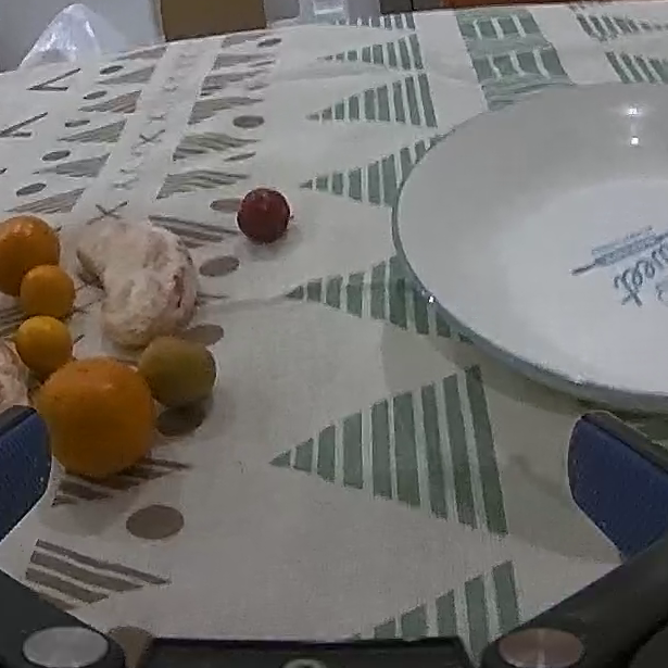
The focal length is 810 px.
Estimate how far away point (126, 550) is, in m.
0.24
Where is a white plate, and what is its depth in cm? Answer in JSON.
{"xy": [647, 246], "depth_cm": 31.8}
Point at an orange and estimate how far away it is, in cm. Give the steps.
Location: (98, 407)
Edges: (78, 361), (118, 471)
Apparent size = √((118 - 78)² + (471 - 361)²) = 117 px
Actual size ≈ 4.0 cm
Distance = focal length · actual size / apparent size = 810 · 4.0 / 117 = 27.7 cm
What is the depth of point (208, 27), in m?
1.86
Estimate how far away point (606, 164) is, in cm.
35.9
